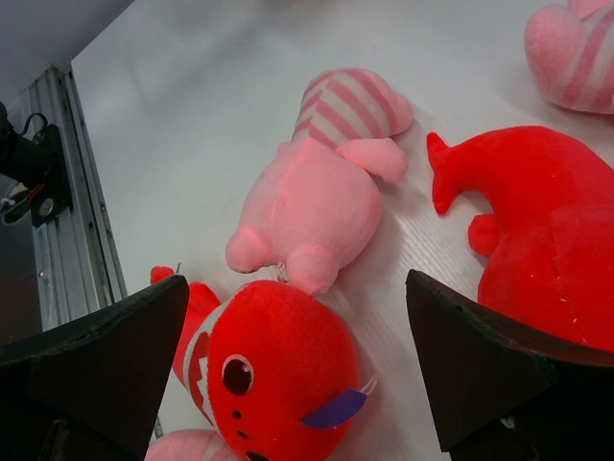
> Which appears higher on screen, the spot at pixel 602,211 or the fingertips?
the spot at pixel 602,211
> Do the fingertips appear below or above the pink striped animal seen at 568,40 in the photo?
below
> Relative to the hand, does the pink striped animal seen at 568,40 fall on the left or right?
right
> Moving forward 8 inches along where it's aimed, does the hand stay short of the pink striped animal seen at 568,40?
no
